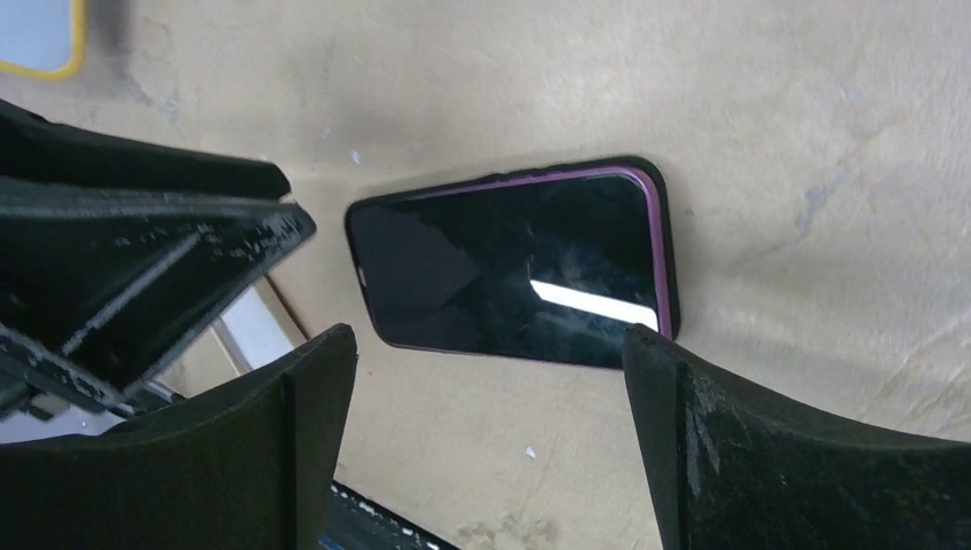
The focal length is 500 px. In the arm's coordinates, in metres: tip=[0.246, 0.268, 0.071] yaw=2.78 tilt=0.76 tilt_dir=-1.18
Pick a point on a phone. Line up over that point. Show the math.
Phone: at (514, 264)
Going straight down, the gripper lands at: (557, 286)
Gap right in the image ≈ -0.019 m
Gap up in the image ≈ 0.006 m
Image right, in the arm's axes = (cos(yaw), sin(yaw)) = (cos(2.78), sin(2.78)) = (-0.935, 0.354)
Image up, in the arm's axes = (-sin(yaw), cos(yaw)) = (-0.354, -0.935)
Move = gap right × image right + gap up × image up = -0.019 × (-0.935, 0.354) + 0.006 × (-0.354, -0.935) = (0.016, -0.012) m
Goal = tip + move = (0.246, 0.268) + (0.016, -0.012) = (0.262, 0.256) m
Distance to move = √(0.016² + (-0.012)²) = 0.02000 m
Lined up before the move (within 0.02 m)? 0.02000 ≥ 0.02, so no
